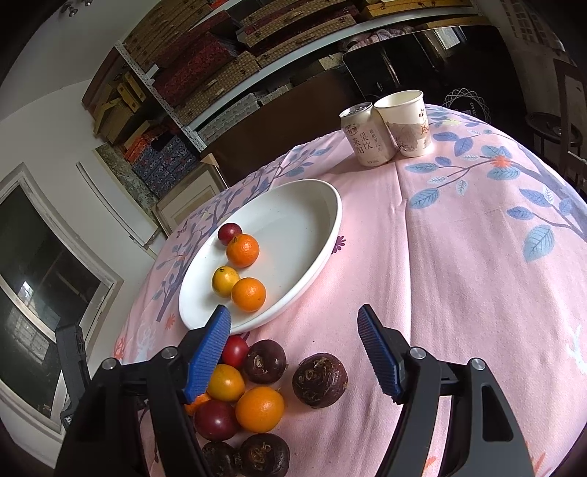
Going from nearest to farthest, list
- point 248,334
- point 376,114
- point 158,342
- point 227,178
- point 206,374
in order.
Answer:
point 206,374, point 248,334, point 376,114, point 158,342, point 227,178

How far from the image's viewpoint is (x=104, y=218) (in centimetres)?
104.9

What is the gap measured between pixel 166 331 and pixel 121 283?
1165 millimetres

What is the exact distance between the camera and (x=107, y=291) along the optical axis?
3.430 feet

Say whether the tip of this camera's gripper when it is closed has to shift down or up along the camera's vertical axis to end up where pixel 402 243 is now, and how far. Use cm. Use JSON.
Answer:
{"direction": "up", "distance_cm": 4.3}

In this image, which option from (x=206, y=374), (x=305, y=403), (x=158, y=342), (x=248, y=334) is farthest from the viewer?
(x=158, y=342)

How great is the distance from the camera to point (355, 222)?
24.9 cm

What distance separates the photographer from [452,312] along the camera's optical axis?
125 mm

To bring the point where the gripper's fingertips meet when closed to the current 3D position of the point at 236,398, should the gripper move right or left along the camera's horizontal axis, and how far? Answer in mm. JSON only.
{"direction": "left", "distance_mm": 52}

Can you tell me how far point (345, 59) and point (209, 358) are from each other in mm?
1084

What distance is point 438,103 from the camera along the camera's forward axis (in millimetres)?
720

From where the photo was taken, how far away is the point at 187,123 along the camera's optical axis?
1017 mm

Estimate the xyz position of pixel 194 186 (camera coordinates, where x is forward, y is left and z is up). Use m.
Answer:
(1.218, 0.597, 0.377)

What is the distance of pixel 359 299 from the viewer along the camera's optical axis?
18.3 cm

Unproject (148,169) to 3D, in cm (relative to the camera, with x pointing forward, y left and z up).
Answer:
(129.1, 104.7, 57.4)

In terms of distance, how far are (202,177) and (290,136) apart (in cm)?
54.7

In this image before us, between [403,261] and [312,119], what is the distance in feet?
3.32

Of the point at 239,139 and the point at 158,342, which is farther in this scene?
the point at 239,139

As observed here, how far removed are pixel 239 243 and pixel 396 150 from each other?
0.877ft

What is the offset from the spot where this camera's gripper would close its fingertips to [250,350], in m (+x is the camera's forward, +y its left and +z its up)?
(0.054, 0.040, -0.052)

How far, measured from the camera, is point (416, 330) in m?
0.14

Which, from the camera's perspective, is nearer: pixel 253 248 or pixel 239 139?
pixel 253 248

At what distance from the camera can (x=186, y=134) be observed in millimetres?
1070

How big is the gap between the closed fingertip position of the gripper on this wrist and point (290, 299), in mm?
52

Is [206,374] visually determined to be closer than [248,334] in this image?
Yes

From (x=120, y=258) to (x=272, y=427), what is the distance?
1.48 metres

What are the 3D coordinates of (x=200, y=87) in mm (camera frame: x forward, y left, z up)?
(861, 486, 837)
